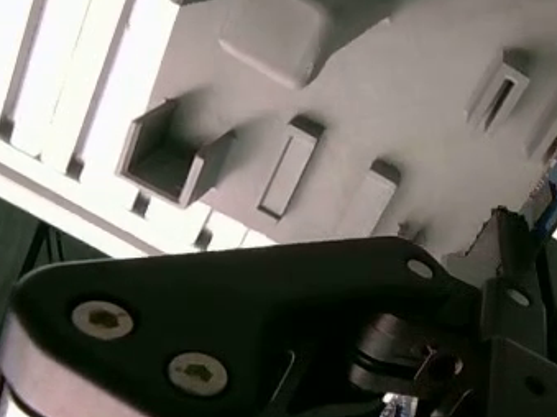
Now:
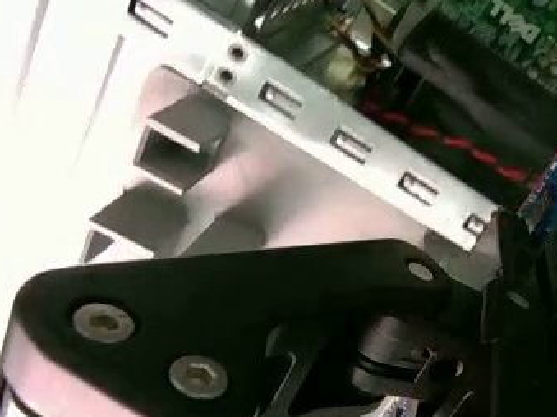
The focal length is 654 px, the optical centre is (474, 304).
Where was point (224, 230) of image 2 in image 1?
out of view
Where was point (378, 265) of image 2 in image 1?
on the gripper
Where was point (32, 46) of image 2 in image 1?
out of view
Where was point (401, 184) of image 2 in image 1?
moved
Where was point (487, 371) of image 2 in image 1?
on the gripper
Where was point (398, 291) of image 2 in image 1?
on the gripper
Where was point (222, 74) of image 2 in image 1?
out of view
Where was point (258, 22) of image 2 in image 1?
out of view
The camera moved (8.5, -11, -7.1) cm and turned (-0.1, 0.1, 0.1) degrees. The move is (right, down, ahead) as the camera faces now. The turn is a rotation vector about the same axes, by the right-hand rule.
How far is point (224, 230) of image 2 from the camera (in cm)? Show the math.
In image 1: out of view, so can't triangulate
Depth by eye ≈ 36.5 cm
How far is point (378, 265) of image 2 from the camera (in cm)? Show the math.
In image 1: it moves with the camera, so can't triangulate
Depth by eye ≈ 11.1 cm
